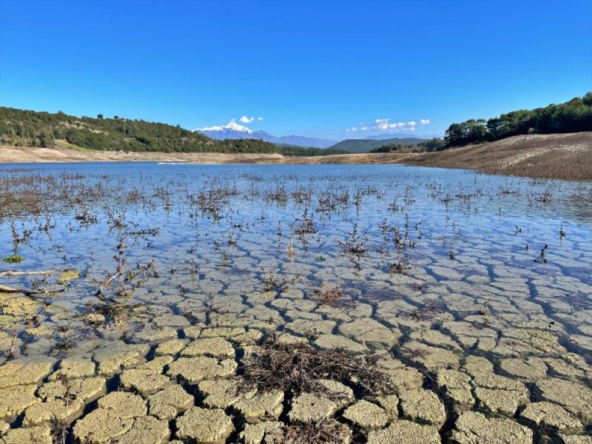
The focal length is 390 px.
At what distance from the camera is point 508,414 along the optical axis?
4.07m

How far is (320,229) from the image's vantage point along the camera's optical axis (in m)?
13.8

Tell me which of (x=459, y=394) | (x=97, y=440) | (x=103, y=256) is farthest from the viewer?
(x=103, y=256)

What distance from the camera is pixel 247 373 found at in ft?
15.7

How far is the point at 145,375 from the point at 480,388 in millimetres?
4051

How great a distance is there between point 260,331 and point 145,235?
8.18m

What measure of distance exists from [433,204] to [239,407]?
1741cm

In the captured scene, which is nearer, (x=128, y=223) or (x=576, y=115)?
(x=128, y=223)

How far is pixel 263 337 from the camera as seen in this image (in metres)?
5.81

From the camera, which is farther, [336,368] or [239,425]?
[336,368]

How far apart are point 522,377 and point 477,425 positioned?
1273mm

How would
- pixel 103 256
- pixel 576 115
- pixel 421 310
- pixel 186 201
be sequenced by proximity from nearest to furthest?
pixel 421 310
pixel 103 256
pixel 186 201
pixel 576 115

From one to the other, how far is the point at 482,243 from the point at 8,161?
92841 millimetres

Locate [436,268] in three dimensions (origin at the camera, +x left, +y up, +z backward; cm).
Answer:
(-325, -108, -895)

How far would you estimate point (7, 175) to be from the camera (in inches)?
1617

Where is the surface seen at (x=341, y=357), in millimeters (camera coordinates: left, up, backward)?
(-595, -1775, -5070)

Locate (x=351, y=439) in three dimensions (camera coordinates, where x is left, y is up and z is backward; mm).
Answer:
(-529, -2090, -3719)

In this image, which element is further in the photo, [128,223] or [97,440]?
[128,223]

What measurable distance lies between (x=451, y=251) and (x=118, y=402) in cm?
849

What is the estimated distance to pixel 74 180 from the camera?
36.0 meters

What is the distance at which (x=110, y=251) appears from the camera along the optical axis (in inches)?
424

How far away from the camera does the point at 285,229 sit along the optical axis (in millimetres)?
13734

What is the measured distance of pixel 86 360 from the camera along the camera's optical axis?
17.1ft
